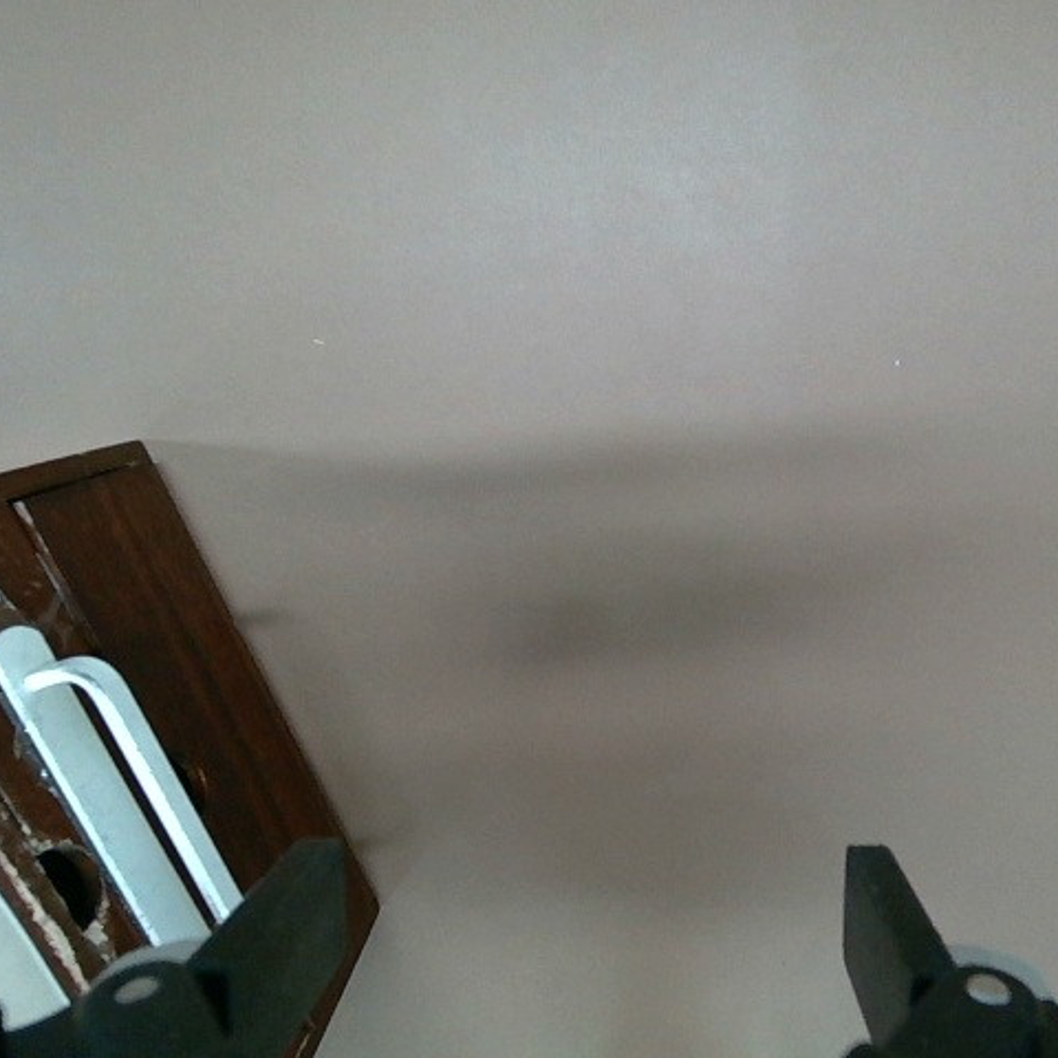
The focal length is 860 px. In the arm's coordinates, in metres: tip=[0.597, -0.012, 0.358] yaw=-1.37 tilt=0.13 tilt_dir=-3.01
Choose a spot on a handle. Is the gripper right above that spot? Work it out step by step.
Handle: pixel (34, 682)
Spot straight below the gripper: (631, 452)
Offset right in the image ≈ -0.255 m
Offset up in the image ≈ -0.064 m
Image right, in the arm's axes = (cos(yaw), sin(yaw)) = (cos(-1.37), sin(-1.37)) = (0.199, -0.980)
Image up, in the arm's axes = (-sin(yaw), cos(yaw)) = (0.980, 0.199)
Move = offset right * image right + offset up * image up = -0.255 * (0.199, -0.980) + (-0.064) * (0.980, 0.199) = (-0.113, 0.237) m
New position = tip + move = (0.597, -0.012) + (-0.113, 0.237) = (0.484, 0.225) m
Length of the move = sqrt((-0.113)^2 + 0.237^2) = 0.263 m
Lined up (within 0.02 m)? 0.263 >= 0.02, so no
